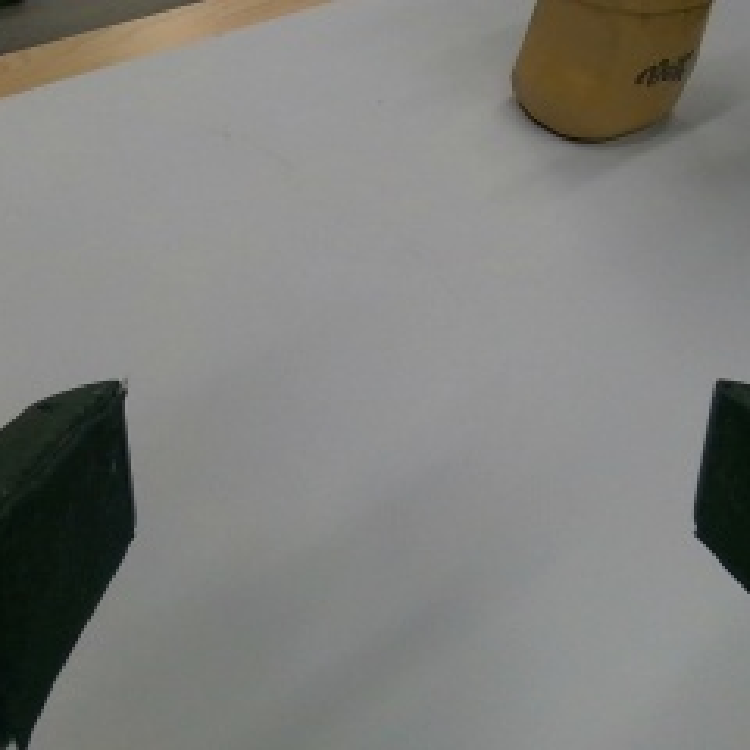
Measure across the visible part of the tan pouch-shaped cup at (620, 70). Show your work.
True span ≈ 7.9 cm
Edges: (514, 70), (689, 70)
Apparent span = 689 − 514 = 175 px
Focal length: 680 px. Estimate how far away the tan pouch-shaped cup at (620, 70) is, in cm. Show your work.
Depth = focal length × true span / apparent span = 680 × 7.9 / 175 = 30.7 cm
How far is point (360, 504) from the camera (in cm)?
20.2
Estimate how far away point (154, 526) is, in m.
0.20
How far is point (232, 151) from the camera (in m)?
0.32
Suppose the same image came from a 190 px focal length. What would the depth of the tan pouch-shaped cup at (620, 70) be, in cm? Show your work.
Depth = focal length × true span / apparent span = 190 × 7.9 / 175 = 8.6 cm
